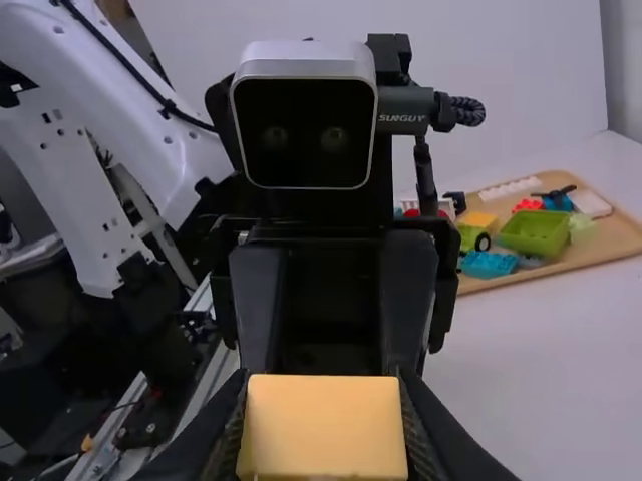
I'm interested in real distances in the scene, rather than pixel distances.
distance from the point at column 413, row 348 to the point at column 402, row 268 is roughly 0.03 m
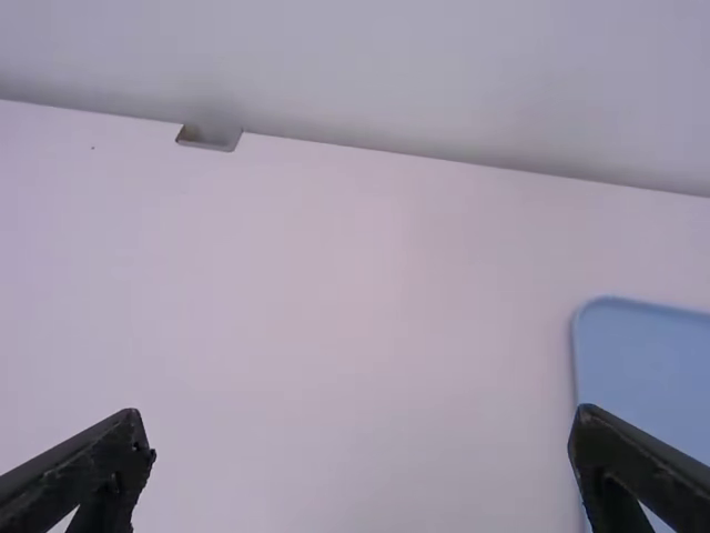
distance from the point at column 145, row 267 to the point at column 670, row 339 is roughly 0.43 m
